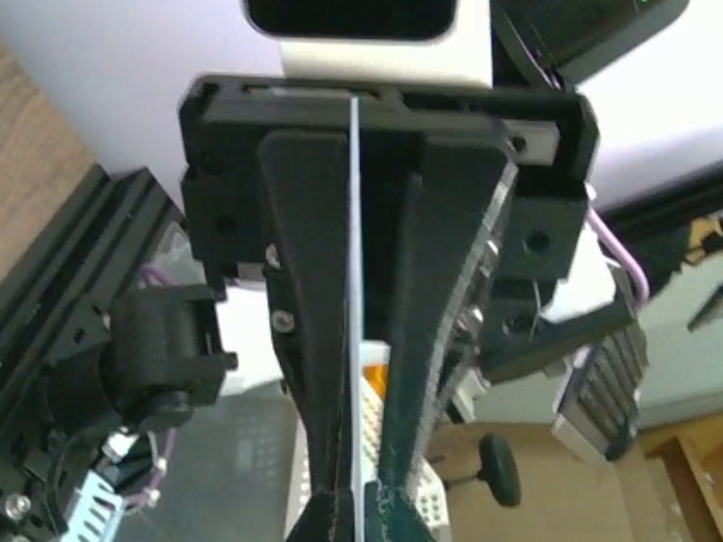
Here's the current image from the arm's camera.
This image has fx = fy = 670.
The point at (224, 162) lies at roughly 6.3 in from the camera.
Going straight from the point at (244, 430) to the point at (677, 479) covers 137.7 in.
The distance from the camera to the point at (674, 449) minus the distance to the point at (138, 237) comes out to 117.6 in.
From the camera, the point at (244, 430) is more distant than the point at (410, 219) by 22.6 in.
The distance of the point at (173, 392) from the point at (224, 162) is about 11.4 in.
